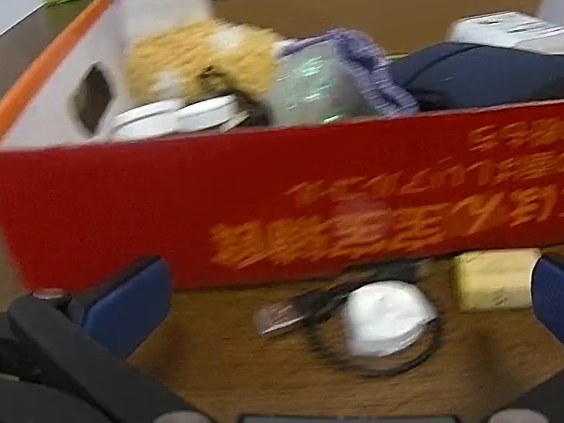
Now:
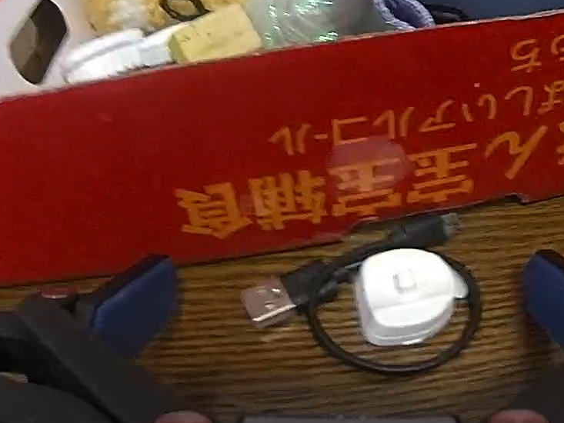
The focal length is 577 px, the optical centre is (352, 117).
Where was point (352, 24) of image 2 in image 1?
[351, 108]
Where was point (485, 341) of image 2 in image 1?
[445, 357]
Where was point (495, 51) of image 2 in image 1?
[459, 135]
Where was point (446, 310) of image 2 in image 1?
[416, 329]
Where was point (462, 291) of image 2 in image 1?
[430, 315]
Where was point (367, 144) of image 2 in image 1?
[360, 200]
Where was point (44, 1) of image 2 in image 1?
[95, 66]
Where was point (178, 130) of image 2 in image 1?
[219, 180]
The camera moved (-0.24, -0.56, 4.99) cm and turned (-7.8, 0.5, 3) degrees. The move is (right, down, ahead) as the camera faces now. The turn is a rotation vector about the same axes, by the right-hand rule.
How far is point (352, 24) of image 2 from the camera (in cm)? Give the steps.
Same point in image 1: (351, 108)
Lens distortion: small
With the camera's turn undone = (351, 108) rotated by (7.8, -0.5, -3) degrees = (343, 29)
Disparity in x = 343 - 352 = -9 px, too small to triangulate
Depth by eye ≈ 21.1 cm
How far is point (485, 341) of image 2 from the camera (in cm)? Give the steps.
Same point in image 1: (445, 357)
Lens distortion: too large to triangulate
Depth by eye ≈ 14.4 cm
